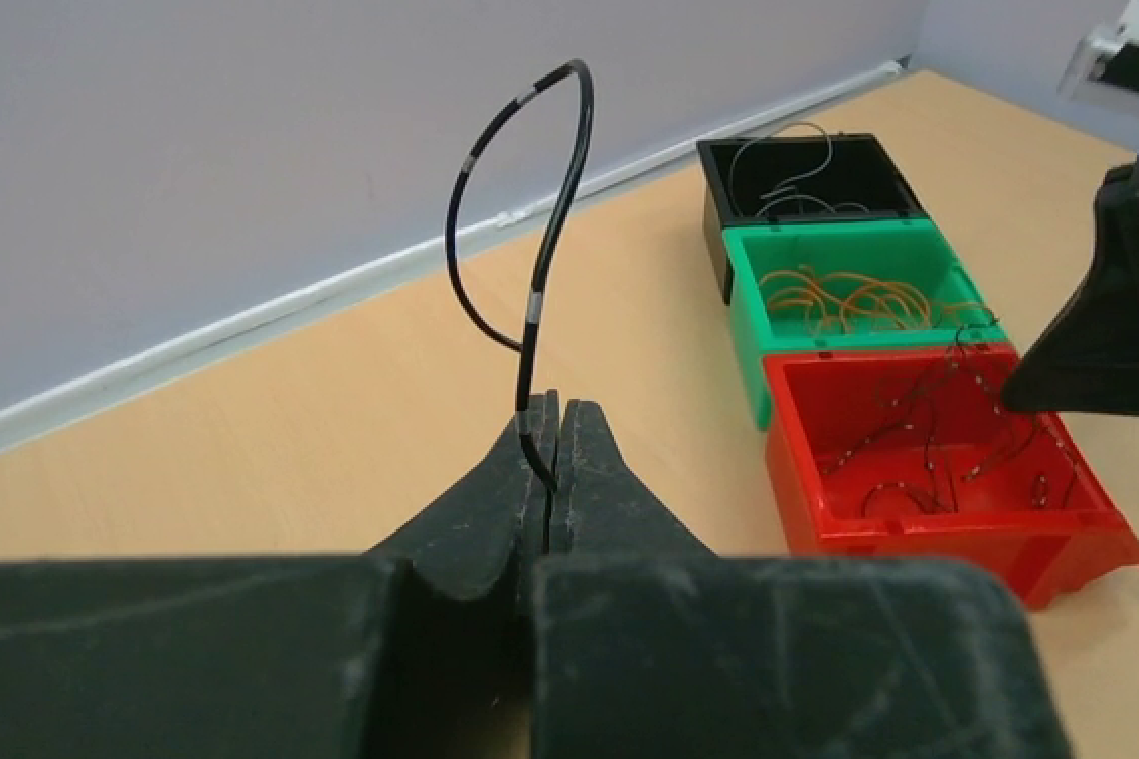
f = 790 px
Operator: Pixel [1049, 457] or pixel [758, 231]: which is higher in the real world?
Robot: pixel [758, 231]
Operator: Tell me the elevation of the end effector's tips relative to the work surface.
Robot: 27.2 centimeters
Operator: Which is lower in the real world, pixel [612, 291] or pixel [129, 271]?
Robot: pixel [612, 291]
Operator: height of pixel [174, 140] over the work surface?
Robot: 14.9 centimeters
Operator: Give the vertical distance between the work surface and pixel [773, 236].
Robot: 7.6 centimeters
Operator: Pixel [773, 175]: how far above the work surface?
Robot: 5.5 centimeters
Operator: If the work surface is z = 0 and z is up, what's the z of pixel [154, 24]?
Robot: 21.9 centimeters
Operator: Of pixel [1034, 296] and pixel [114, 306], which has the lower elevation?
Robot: pixel [1034, 296]
